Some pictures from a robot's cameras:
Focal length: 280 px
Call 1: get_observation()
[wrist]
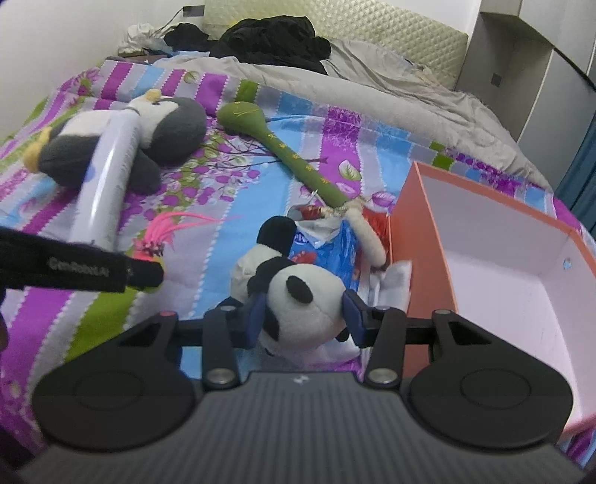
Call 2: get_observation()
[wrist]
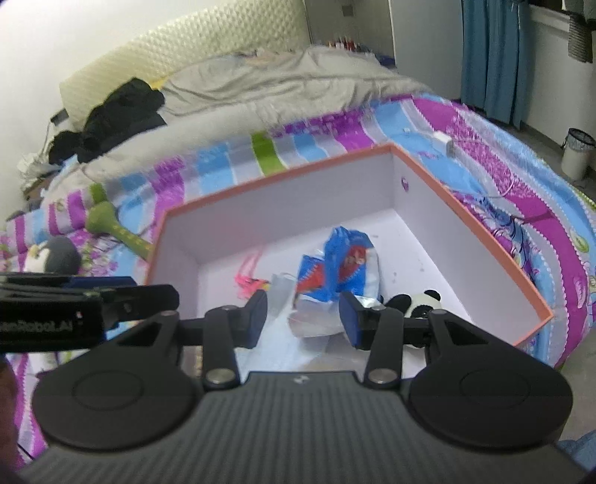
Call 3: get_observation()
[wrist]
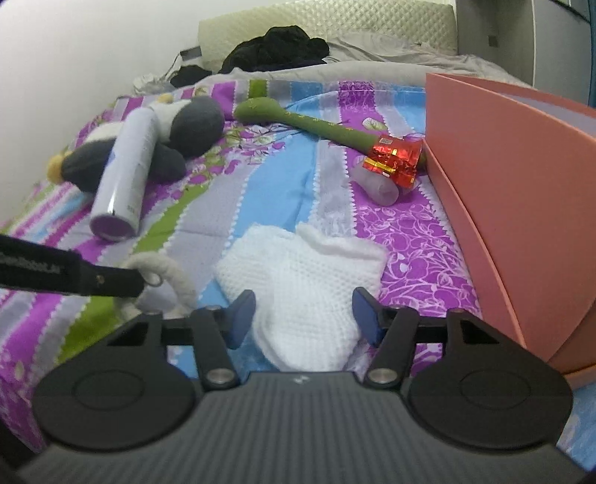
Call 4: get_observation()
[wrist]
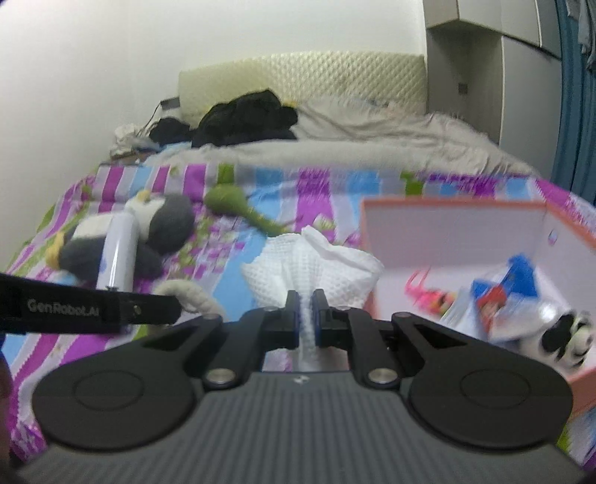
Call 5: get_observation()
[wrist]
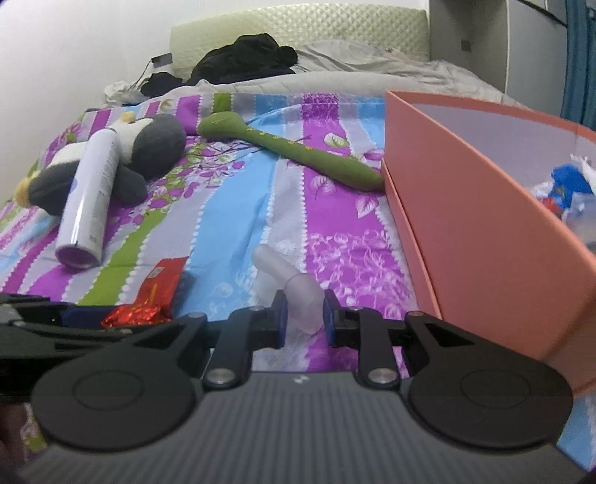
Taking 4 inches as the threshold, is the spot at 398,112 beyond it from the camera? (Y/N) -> Y
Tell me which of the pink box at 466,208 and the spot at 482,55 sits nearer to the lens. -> The pink box at 466,208
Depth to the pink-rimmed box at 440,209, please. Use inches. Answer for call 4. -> 14.2 inches
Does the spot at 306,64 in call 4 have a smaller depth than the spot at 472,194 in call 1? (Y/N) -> N
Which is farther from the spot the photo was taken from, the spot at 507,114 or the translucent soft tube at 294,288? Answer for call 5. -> The spot at 507,114
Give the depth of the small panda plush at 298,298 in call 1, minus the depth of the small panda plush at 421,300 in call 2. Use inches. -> -4.3 inches
